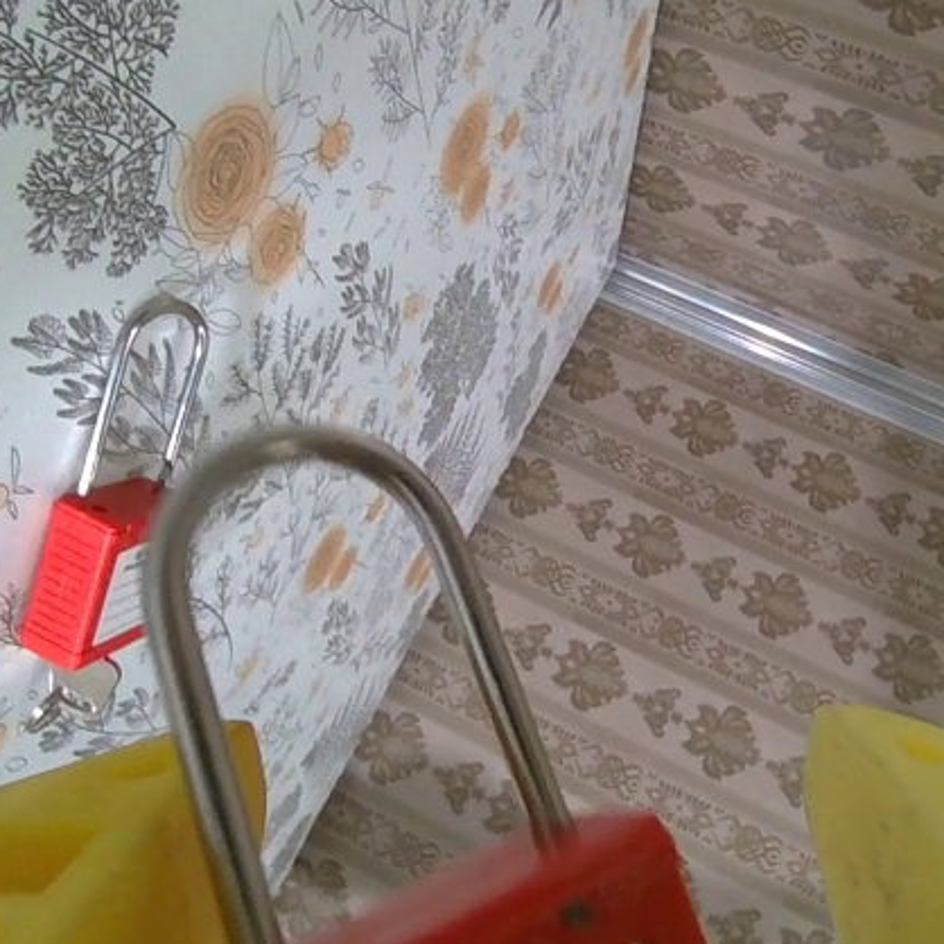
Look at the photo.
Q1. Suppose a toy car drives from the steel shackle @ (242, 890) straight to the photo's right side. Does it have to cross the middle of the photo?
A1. Yes.

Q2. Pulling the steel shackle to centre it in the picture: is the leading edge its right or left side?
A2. Right.

